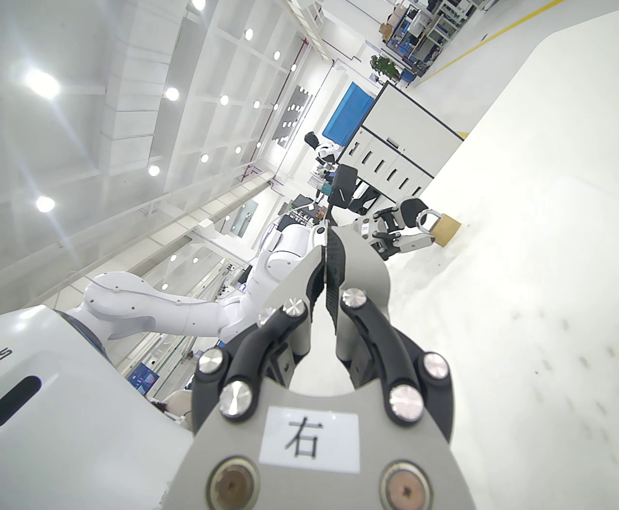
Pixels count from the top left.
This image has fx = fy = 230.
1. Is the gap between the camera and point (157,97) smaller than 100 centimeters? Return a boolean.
False
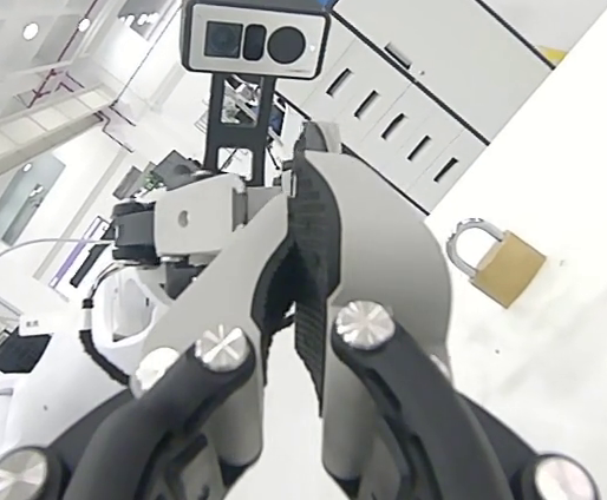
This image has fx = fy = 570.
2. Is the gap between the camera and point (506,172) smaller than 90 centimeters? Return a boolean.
True
